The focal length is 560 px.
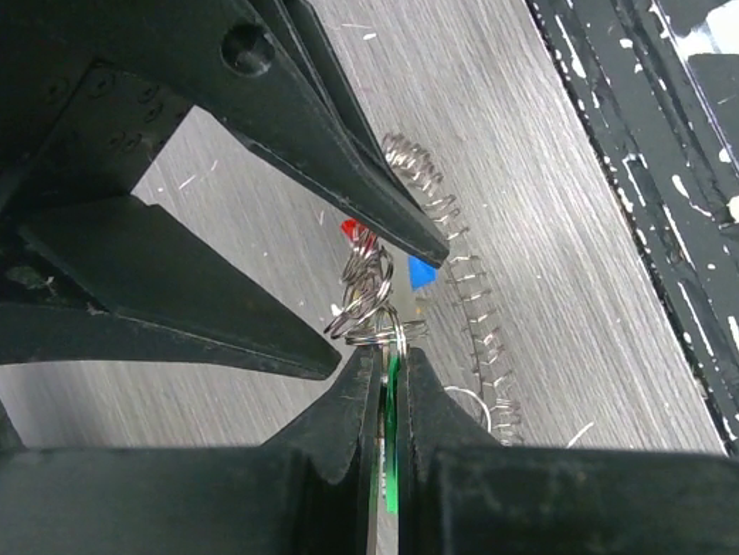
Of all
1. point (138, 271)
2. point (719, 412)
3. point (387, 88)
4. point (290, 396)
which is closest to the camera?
point (138, 271)

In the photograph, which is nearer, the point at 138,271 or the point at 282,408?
the point at 138,271

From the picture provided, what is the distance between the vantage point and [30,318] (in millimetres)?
107

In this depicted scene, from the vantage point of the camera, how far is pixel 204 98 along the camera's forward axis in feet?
0.310

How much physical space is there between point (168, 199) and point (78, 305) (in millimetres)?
342

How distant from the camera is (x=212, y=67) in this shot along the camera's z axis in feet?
0.300

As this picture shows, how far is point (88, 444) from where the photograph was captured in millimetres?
466

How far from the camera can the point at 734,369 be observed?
0.993 ft

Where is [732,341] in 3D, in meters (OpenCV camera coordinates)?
(0.206, 0.036, 0.303)

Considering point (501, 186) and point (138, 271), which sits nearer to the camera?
point (138, 271)

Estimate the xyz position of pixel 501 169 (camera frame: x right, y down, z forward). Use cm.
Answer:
(8.3, -6.7, 34.7)

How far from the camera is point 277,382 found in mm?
404

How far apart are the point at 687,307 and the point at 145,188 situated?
1.279 feet

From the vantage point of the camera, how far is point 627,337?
32.2cm

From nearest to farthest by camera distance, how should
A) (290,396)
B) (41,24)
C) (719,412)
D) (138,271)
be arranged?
(41,24), (138,271), (719,412), (290,396)

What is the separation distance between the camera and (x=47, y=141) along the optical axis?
11.5 cm

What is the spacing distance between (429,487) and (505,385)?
322 millimetres

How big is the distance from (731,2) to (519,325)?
215 mm

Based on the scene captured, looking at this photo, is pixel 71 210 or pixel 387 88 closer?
pixel 71 210

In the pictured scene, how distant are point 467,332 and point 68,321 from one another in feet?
0.899

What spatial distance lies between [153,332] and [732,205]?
31.3cm

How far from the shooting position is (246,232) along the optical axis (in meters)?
0.410

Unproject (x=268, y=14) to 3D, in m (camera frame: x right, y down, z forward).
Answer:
(-0.022, -0.059, 0.127)
